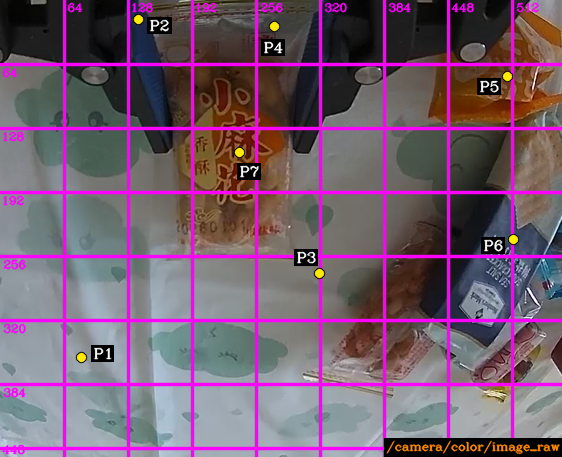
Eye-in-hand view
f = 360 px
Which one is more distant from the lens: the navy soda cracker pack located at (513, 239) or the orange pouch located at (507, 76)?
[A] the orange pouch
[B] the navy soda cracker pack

B

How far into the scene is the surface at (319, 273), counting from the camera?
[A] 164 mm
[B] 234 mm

A

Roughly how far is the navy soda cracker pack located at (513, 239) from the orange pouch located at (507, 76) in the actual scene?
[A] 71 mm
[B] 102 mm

A

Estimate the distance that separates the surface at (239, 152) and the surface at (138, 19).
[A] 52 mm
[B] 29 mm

A

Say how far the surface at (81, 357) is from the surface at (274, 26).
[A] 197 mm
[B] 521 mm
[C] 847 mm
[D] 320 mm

A

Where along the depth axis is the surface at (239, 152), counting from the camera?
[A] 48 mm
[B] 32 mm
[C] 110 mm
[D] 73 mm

C

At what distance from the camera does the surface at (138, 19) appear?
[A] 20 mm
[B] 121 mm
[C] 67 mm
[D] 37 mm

C

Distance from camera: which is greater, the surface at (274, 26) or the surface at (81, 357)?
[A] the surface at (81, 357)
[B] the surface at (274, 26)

A

